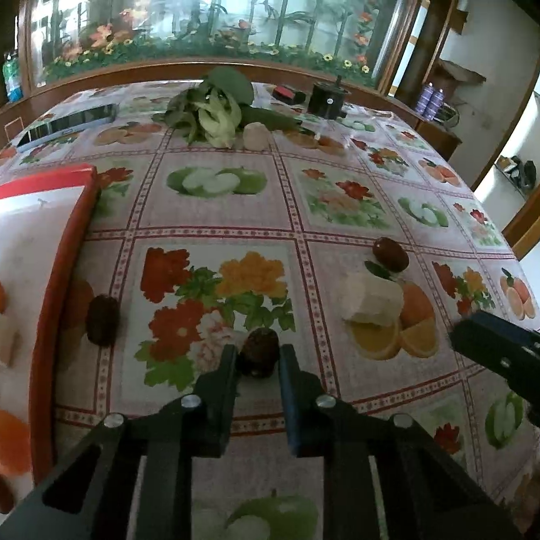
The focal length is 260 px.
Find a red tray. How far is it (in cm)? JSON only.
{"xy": [66, 266], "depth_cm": 11.6}
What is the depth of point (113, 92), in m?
0.333
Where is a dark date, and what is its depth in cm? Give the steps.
Pixel: (260, 352)
Endpoints: (254, 377), (264, 327)
Span in pixels = √((264 − 254)² + (377 − 327)²) = 51 px
Actual span ≈ 2.5 cm
Depth = focal length × actual span ÷ span in pixels = 260 × 2.5 ÷ 51 = 12.7 cm
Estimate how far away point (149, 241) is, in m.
0.159
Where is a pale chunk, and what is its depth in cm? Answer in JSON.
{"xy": [373, 301], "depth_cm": 13.7}
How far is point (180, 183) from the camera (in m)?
0.196
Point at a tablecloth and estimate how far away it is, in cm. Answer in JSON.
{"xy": [219, 216], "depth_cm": 18.1}
